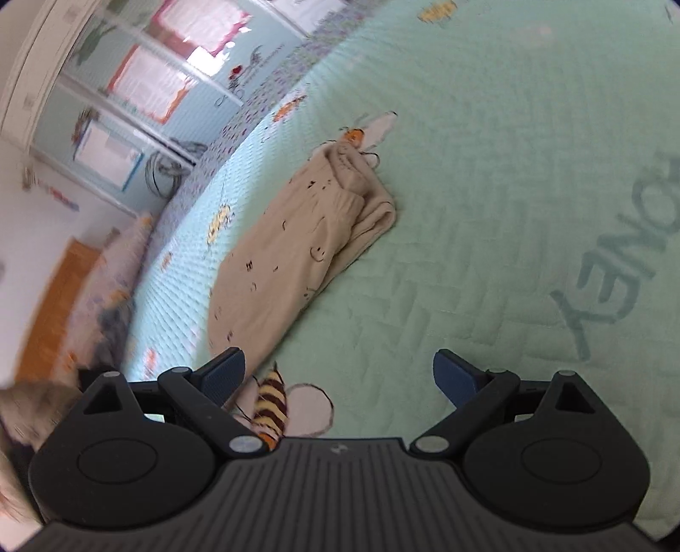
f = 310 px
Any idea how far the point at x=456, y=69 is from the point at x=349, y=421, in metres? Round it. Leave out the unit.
0.36
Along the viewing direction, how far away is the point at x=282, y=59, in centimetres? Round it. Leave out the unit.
193
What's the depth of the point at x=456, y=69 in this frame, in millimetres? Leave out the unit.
279
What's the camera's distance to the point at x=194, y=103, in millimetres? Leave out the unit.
2013
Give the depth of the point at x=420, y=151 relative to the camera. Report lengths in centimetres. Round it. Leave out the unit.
26
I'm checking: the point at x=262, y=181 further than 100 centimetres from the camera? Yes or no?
No.
